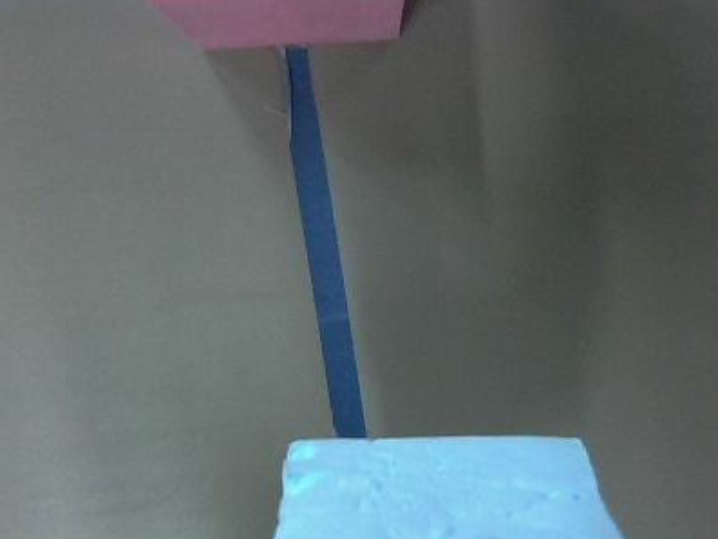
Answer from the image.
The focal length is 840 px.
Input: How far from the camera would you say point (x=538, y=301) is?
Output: ~10.1 inches
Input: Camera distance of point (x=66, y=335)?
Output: ~10.1 inches
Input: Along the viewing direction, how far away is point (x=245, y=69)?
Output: ~9.9 inches
